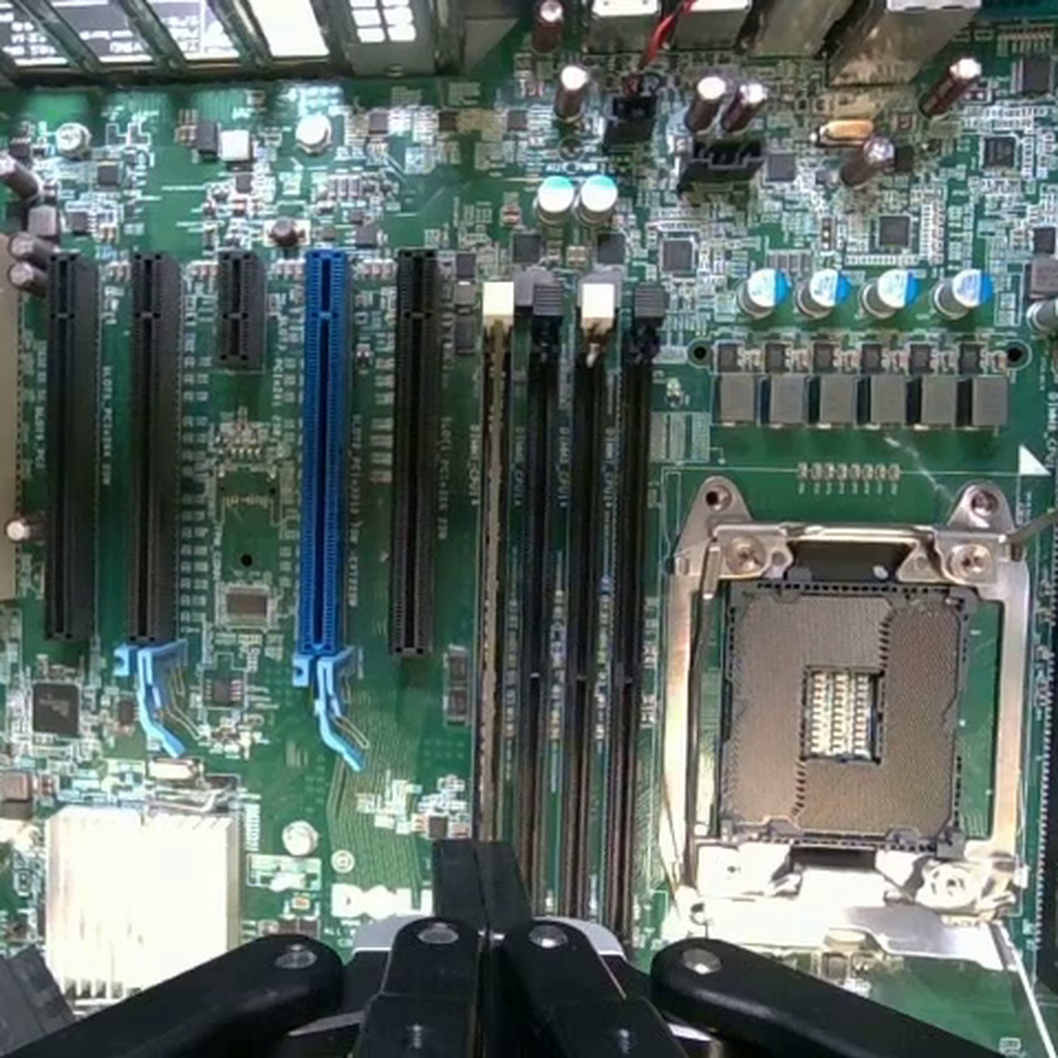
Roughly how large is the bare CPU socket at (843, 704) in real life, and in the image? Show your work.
Physical size ≈ 5.7 cm
Opposite edges: (837, 840), (849, 586)
Size in pixels = √((849 - 837)² + (840 - 586)²) = 254 px
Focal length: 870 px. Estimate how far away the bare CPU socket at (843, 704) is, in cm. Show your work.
Distance from the camera = focal length × physical size / size in pixels = 870 × 5.7 / 254 = 19.5 cm
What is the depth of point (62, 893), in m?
0.20
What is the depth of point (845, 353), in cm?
19.0
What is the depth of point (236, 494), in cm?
20.6
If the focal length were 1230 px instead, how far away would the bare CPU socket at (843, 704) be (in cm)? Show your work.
Distance from the camera = focal length × physical size / size in pixels = 1230 × 5.7 / 254 = 27.6 cm
